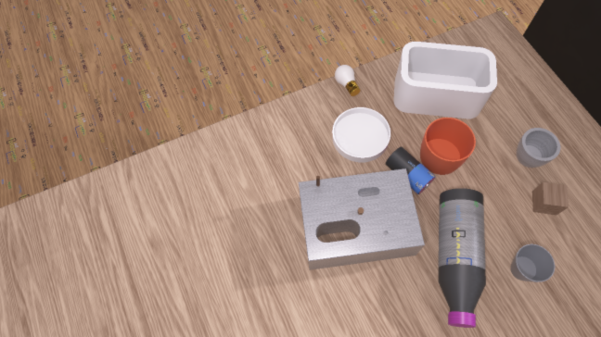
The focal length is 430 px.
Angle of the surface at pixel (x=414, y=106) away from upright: 0 deg
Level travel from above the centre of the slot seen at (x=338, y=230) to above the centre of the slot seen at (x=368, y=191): 6 cm
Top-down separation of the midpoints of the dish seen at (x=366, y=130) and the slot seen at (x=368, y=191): 11 cm
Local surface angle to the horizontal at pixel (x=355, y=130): 0 deg
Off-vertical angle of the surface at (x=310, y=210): 90 deg
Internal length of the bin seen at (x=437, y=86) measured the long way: 11 cm
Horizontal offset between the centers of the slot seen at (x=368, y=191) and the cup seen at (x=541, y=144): 25 cm
